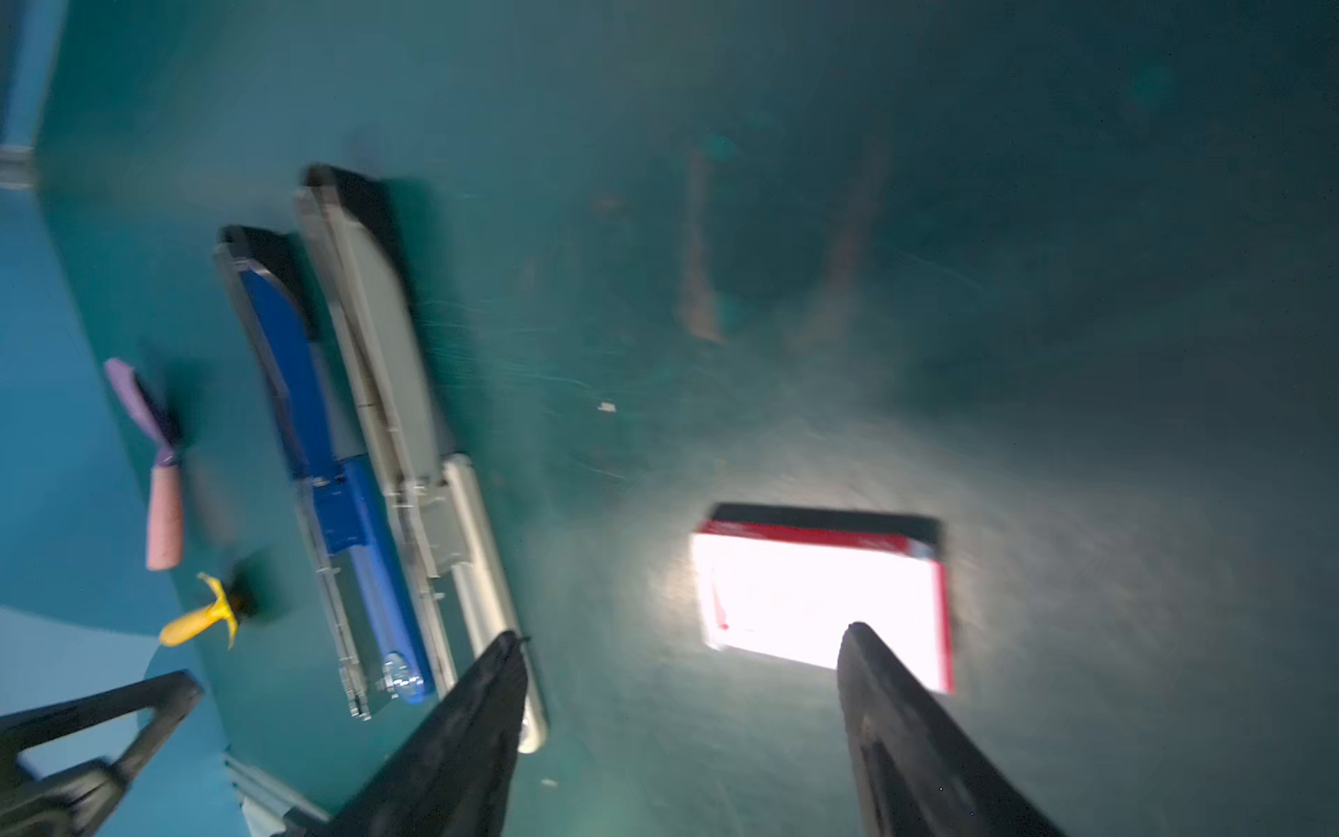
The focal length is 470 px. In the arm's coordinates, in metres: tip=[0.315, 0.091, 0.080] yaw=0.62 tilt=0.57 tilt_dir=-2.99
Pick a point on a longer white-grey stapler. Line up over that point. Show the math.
Longer white-grey stapler: at (405, 377)
Where the gripper would land: (775, 502)
Offset right in the picture ≈ -0.172 m
Offset up in the picture ≈ 0.024 m
Picture right, in the arm's axes = (cos(yaw), sin(yaw)) = (cos(0.62), sin(0.62)) = (0.814, 0.581)
Picture up, in the arm's axes = (-sin(yaw), cos(yaw)) = (-0.581, 0.814)
Move = offset right × picture right + offset up × picture up = -0.172 × (0.814, 0.581) + 0.024 × (-0.581, 0.814) = (-0.154, -0.080) m
New position = tip + move = (0.315, 0.091) + (-0.154, -0.080) = (0.161, 0.011) m
Length of the move = √((-0.154)² + (-0.080)²) = 0.174 m
Lined up before the move (within 0.02 m)? 0.174 ≥ 0.02, so no
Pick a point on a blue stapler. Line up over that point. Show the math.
Blue stapler: at (340, 492)
Where the gripper would land: (775, 502)
Offset right in the picture ≈ -0.257 m
Offset up in the picture ≈ -0.050 m, ignoring height (the point only appears above the landing spot because of the viewpoint)
Picture right, in the arm's axes = (cos(yaw), sin(yaw)) = (cos(0.62), sin(0.62)) = (0.814, 0.581)
Picture up, in the arm's axes = (-sin(yaw), cos(yaw)) = (-0.581, 0.814)
Move = offset right × picture right + offset up × picture up = -0.257 × (0.814, 0.581) + (-0.050) × (-0.581, 0.814) = (-0.180, -0.190) m
New position = tip + move = (0.315, 0.091) + (-0.180, -0.190) = (0.135, -0.099) m
Length of the move = √((-0.180)² + (-0.190)²) = 0.262 m
Lined up before the move (within 0.02 m)? 0.262 ≥ 0.02, so no
